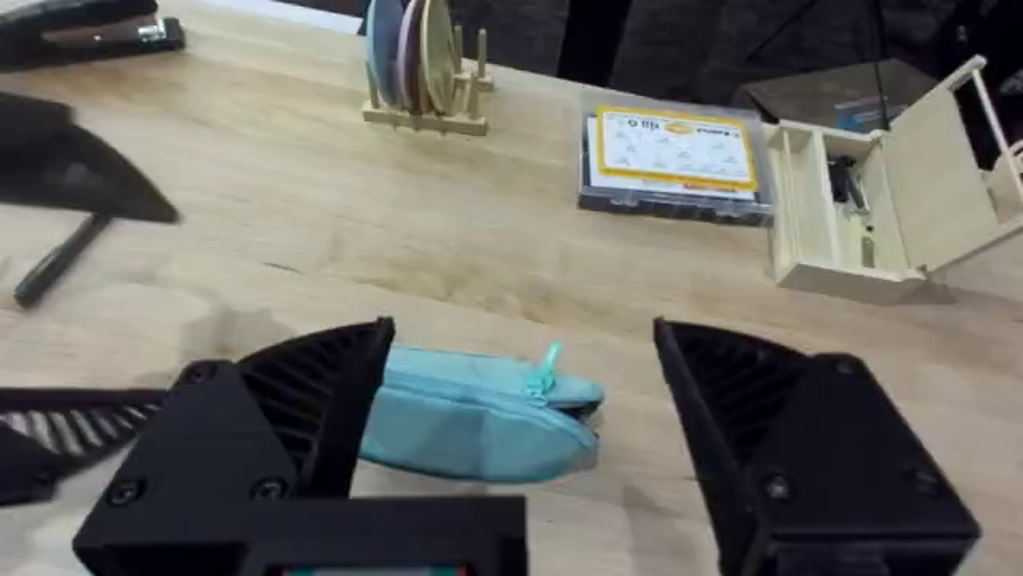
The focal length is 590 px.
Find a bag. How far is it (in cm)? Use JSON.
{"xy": [465, 418], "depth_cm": 38.2}
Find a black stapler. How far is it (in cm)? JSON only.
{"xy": [88, 31], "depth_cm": 59.9}
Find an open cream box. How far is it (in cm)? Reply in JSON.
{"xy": [879, 199], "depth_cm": 59.3}
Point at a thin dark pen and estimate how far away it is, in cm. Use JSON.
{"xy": [63, 260], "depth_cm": 48.9}
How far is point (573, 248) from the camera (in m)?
0.557
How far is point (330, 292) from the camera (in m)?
0.507
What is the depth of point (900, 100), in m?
1.945
